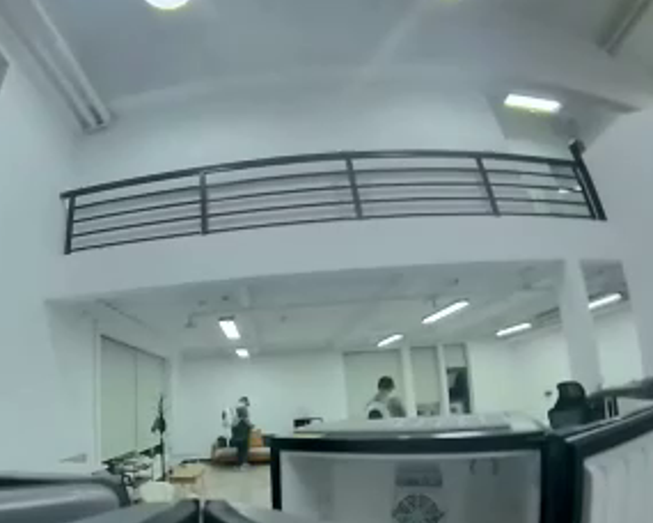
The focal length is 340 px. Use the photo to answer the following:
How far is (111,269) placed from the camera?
9.498 ft

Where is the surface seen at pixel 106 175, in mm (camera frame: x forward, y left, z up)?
(3509, 2471, 1127)

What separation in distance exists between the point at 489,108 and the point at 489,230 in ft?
7.156

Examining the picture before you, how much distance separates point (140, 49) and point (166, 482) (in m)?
5.705

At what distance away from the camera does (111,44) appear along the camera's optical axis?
313.8 cm

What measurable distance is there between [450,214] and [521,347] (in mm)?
6016

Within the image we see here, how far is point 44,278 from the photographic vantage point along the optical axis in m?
2.718

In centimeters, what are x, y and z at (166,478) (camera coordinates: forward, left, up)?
(452.8, 248.6, -358.7)

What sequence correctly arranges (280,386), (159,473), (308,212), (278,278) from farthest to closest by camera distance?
(280,386) → (159,473) → (308,212) → (278,278)

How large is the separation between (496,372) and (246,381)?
18.568ft

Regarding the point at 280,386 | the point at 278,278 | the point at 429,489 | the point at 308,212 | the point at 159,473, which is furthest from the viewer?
the point at 280,386

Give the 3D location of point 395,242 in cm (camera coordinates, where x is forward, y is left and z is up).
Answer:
(343.5, -64.8, 18.7)

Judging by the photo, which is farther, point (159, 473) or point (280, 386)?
point (280, 386)

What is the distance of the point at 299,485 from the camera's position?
52.7 cm

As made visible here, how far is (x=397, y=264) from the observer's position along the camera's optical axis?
131.63 inches

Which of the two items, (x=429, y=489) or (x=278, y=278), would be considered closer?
(x=429, y=489)

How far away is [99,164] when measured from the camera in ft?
11.712

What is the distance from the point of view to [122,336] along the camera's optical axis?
4530mm

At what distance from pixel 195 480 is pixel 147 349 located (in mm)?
2578

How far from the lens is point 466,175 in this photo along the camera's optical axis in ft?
13.637

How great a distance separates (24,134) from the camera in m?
2.584

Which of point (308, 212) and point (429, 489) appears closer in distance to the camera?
point (429, 489)

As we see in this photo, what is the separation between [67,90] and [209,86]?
1729mm
